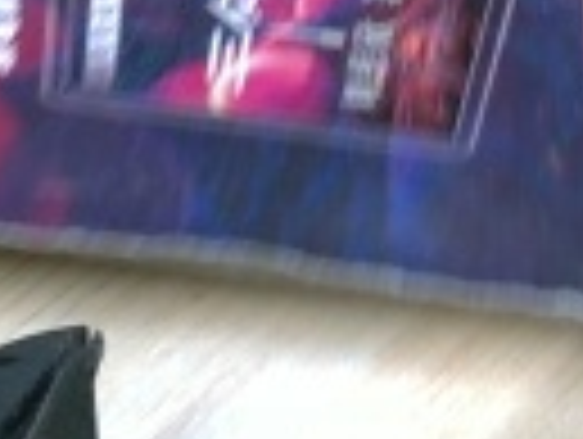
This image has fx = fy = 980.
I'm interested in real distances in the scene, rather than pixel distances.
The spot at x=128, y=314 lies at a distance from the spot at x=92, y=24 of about 1.7in.
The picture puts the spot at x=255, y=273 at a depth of 5.0in.
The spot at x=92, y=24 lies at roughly 5.5in from the camera.
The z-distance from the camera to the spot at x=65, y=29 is 5.5in.
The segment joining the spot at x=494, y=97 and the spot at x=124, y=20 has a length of 2.1in.
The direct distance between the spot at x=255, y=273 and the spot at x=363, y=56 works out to 1.4in.
